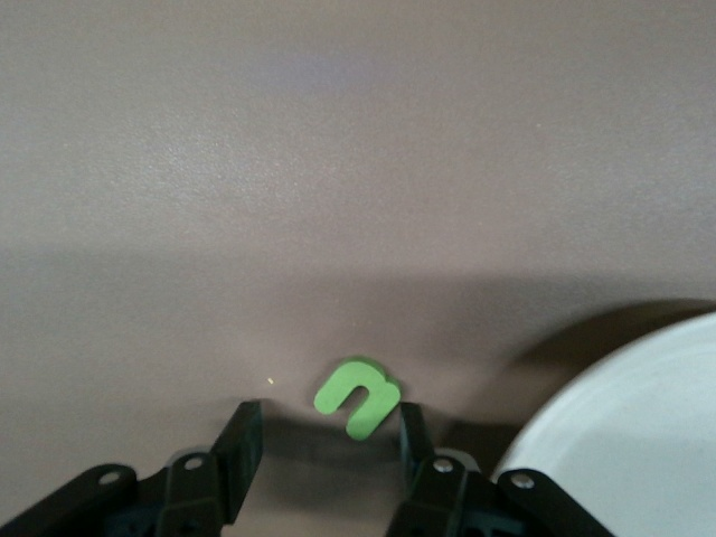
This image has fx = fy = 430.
depth of the spot at pixel (34, 337)
A: 6 inches B: 3 inches
A

how far is the spot at pixel (389, 396) from the spot at pixel (276, 160) in real life
A: 2 inches B: 4 inches
B

distance camera the spot at pixel (472, 72)
A: 3 inches B: 6 inches C: 13 inches D: 27 inches
B

Camera-to-spot at pixel (614, 190) range?
A: 3 inches B: 10 inches C: 6 inches D: 2 inches
C

How far from the camera would you say the spot at pixel (482, 327) is?
A: 3 inches B: 6 inches C: 4 inches D: 8 inches
B

Range to the spot at pixel (276, 160)?
A: 6 inches B: 13 inches C: 3 inches
A

